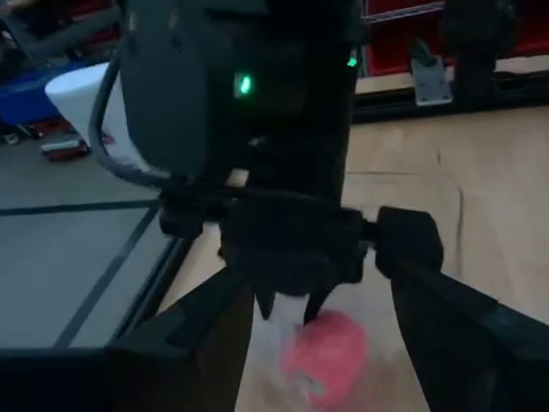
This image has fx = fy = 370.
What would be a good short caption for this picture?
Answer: Robot gripper over a pinkish-red object
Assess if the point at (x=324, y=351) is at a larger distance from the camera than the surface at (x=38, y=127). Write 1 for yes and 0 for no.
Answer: 0
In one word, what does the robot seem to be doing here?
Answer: Grasping
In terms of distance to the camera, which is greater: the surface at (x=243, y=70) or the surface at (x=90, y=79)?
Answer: The surface at (x=90, y=79)
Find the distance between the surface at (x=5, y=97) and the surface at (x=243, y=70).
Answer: About 10.0 feet
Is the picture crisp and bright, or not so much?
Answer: It's rather dim and blurry, with the machinery mostly in dark shadow.
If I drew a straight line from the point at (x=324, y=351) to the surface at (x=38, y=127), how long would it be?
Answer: About 11.0 feet
